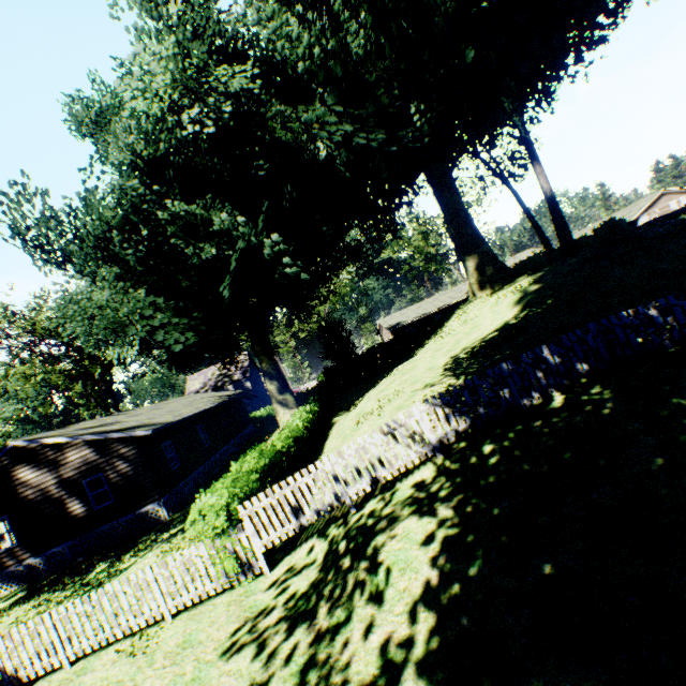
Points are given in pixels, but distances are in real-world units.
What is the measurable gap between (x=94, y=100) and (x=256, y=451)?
22111 mm

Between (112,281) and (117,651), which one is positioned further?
(112,281)

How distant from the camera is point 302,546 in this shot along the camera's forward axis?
8617 mm

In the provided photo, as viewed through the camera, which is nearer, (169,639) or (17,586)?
(169,639)

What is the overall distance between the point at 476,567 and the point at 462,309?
20.4 m

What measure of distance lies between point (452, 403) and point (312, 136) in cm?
1665

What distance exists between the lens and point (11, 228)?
14992mm

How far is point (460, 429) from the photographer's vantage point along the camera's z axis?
852 centimetres

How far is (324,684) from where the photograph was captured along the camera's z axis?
482 cm

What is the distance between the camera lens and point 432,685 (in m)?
4.19

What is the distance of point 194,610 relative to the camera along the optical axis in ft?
26.6

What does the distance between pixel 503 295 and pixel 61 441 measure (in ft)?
80.2

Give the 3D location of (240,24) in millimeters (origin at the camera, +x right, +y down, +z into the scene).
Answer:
(-5708, -17780, 19125)

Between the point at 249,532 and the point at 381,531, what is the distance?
3250 mm

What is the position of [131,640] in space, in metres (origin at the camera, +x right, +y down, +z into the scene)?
(-4.94, 6.94, 8.00)

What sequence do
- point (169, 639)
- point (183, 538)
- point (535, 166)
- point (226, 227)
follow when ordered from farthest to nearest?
point (535, 166), point (226, 227), point (183, 538), point (169, 639)

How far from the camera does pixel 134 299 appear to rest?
22250mm

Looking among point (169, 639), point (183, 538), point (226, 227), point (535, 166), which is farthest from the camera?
point (535, 166)

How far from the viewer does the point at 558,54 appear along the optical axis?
14273 millimetres

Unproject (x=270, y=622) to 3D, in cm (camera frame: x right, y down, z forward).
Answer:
(-139, 535, 657)

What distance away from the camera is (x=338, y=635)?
5559 millimetres

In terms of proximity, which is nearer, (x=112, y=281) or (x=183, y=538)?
(x=183, y=538)

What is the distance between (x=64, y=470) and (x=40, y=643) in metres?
11.5
